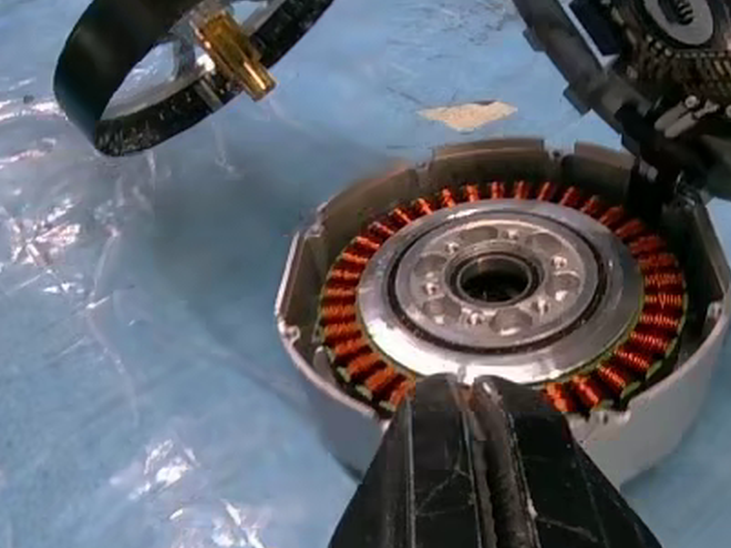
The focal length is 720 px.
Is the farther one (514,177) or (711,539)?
(514,177)

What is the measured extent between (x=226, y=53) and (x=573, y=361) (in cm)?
11.2

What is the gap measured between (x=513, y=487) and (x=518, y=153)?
0.402 ft

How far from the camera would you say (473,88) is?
282mm

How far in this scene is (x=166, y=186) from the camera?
0.864 feet

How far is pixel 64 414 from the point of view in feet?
0.604

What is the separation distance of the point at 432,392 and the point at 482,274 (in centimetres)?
7.2

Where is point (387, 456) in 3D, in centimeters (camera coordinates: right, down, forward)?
(0.2, 2.0, 7.9)

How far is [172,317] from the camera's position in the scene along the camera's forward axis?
207 millimetres

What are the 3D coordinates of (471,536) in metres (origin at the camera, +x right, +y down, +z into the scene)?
(0.010, 0.024, 0.064)

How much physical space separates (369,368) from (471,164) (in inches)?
2.59

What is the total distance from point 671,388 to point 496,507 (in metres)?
0.067

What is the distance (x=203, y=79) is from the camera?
212 mm

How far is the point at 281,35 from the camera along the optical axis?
21.5 cm

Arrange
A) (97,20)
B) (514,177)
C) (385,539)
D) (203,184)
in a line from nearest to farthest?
(385,539), (97,20), (514,177), (203,184)

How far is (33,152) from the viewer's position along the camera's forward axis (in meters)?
0.302

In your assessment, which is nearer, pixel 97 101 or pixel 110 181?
pixel 97 101

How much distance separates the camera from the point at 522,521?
0.066m

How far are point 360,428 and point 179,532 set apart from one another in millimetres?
50

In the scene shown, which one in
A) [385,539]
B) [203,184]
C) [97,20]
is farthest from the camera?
[203,184]

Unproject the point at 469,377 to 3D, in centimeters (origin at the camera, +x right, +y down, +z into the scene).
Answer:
(2.0, 2.0, 13.4)

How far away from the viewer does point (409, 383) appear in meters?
0.138

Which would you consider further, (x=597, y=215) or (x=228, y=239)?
(x=228, y=239)
